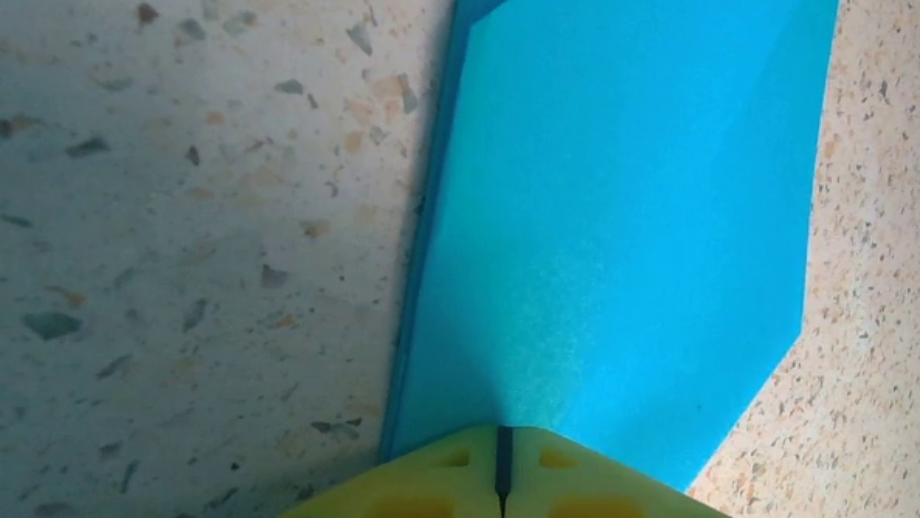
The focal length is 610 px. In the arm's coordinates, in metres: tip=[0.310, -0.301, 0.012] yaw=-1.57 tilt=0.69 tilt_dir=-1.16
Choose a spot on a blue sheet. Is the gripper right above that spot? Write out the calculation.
Blue sheet: pixel (605, 293)
Spot straight below the gripper: (493, 451)
Error right in the picture ~ 0.021 m
Error up in the picture ~ 0.022 m
Picture right, in the arm's axes = (cos(yaw), sin(yaw)) = (cos(-1.57), sin(-1.57)) = (0.001, -1.000)
Picture up, in the arm's axes = (-sin(yaw), cos(yaw)) = (1.000, 0.001)
Move = error right * picture right + error up * picture up = 0.021 * (0.001, -1.000) + 0.022 * (1.000, 0.001) = (0.022, -0.021) m
Target = tip + move = (0.310, -0.301) + (0.022, -0.021) = (0.332, -0.322) m
Distance to move = sqrt(0.022**2 + (-0.021)**2) = 0.030 m
Lined up (within 0.02 m)? 0.030 >= 0.02, so no
